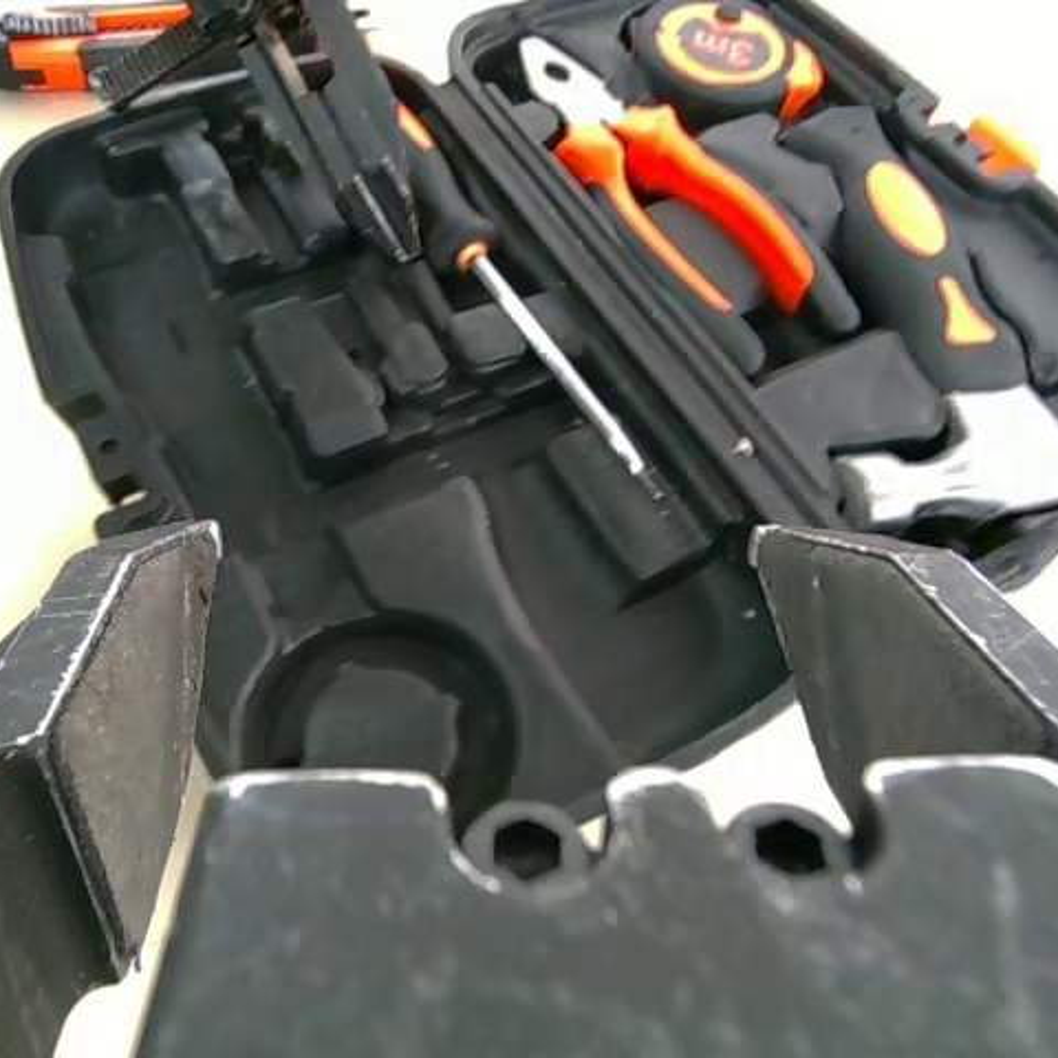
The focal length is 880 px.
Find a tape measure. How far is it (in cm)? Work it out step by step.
Location: (717, 60)
Opposite edges: (640, 63), (816, 63)
Span in the image = 816 - 640 = 176 px
Real span ≈ 6.2 cm
Depth = focal length * real span / span in the image = 880 * 6.2 / 176 = 31.0 cm
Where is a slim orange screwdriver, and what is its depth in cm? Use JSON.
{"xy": [457, 241], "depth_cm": 25.3}
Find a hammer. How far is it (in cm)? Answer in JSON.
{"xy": [1021, 461], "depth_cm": 22.3}
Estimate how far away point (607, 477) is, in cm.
22.4
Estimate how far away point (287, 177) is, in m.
0.27
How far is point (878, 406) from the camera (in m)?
0.23
